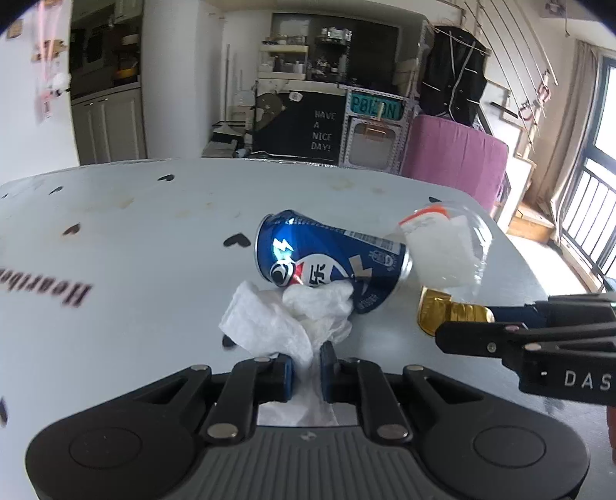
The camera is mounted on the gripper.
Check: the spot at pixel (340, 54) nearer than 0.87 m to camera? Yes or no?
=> No.
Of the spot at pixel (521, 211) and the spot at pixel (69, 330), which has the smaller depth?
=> The spot at pixel (69, 330).
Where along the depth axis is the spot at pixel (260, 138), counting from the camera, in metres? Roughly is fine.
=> 1.8 m.
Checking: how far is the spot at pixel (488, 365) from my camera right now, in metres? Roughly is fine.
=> 0.2 m.
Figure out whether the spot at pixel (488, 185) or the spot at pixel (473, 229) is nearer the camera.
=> The spot at pixel (473, 229).
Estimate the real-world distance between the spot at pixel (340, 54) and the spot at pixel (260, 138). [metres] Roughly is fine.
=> 0.8 m.
